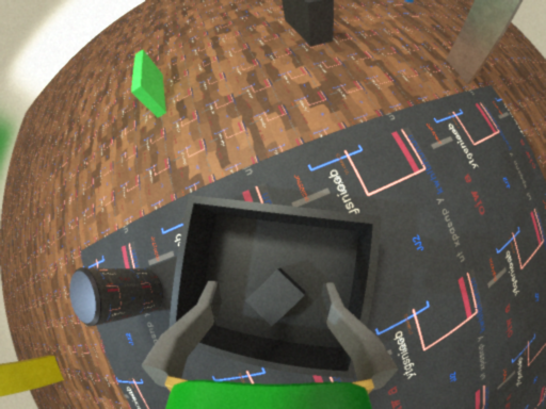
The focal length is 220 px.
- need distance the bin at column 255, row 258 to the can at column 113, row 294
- 17.2 cm
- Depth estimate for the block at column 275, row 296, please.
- 21.8 cm
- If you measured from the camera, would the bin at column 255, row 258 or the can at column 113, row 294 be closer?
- the can
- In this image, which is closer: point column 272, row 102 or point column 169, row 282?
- point column 169, row 282
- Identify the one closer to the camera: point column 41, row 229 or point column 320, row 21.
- point column 320, row 21
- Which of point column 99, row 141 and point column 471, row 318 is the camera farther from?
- point column 99, row 141
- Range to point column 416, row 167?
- 25.6 cm
